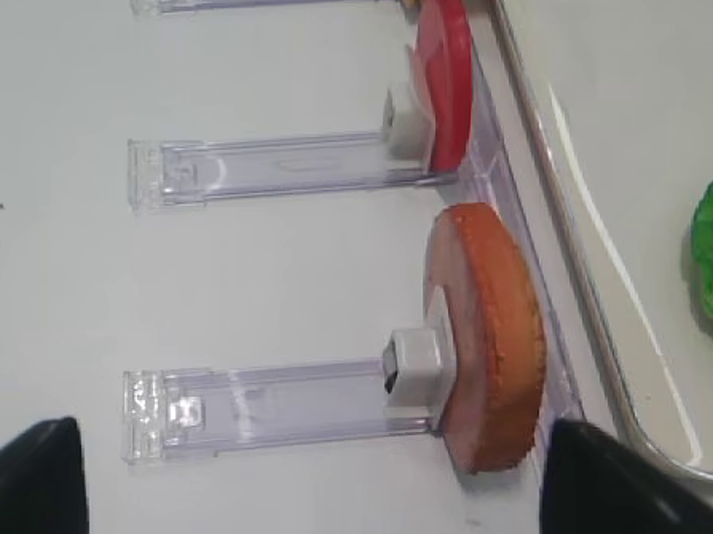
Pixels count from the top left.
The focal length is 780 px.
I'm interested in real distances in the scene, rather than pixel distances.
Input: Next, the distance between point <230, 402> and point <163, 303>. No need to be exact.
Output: around 2in
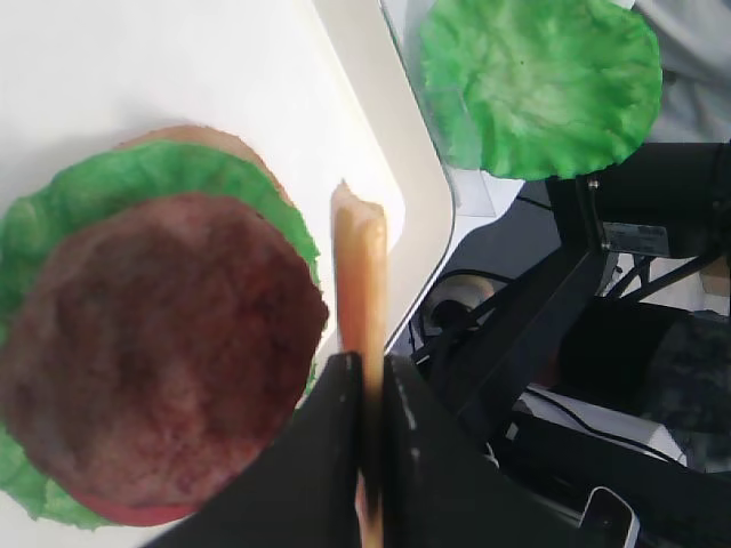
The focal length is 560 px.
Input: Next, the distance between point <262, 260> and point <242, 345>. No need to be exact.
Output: around 1in
